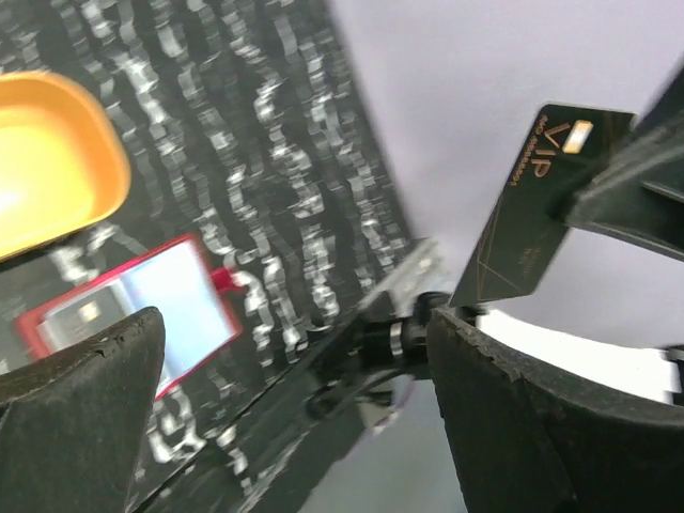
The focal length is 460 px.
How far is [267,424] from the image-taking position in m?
0.43

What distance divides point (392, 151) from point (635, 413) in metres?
0.71

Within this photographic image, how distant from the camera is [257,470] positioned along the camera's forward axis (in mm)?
415

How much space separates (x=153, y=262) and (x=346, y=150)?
36.0 centimetres

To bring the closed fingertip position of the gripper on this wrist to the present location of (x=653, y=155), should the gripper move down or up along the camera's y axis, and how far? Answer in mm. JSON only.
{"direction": "up", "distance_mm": 58}

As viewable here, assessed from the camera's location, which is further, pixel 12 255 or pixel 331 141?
pixel 331 141

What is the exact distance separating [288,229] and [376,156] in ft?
0.85

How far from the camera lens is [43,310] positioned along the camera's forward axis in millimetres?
290

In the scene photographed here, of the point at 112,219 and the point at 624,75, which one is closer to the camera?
the point at 112,219

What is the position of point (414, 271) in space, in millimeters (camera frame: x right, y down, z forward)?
(110, 24, 732)

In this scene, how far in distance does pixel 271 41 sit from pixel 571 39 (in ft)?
1.21

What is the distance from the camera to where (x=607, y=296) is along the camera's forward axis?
695 mm

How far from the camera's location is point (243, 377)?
0.42 m

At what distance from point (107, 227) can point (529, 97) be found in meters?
0.56

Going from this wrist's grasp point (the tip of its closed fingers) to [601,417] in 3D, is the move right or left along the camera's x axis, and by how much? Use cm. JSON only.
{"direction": "right", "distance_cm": 5.1}

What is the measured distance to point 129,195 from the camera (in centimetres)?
36.1

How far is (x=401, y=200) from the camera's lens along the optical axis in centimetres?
74.8

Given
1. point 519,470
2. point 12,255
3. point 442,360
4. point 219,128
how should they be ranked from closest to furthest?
point 519,470
point 442,360
point 12,255
point 219,128

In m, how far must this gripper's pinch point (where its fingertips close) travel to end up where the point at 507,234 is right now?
0.09

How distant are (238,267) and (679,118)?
0.35 metres

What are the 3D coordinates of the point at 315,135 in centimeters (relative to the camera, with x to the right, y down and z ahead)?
(-3.5, -15.5, 59.1)

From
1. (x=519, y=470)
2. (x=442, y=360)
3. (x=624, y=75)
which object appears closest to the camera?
(x=519, y=470)

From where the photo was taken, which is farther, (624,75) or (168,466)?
(624,75)

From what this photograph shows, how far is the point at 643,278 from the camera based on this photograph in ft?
2.17

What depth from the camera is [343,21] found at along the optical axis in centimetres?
71.0

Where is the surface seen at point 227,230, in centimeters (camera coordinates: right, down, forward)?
(-11.2, -2.5, 43.9)

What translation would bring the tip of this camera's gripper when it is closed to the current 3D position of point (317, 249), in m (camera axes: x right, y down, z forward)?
(-0.014, -0.027, 0.400)
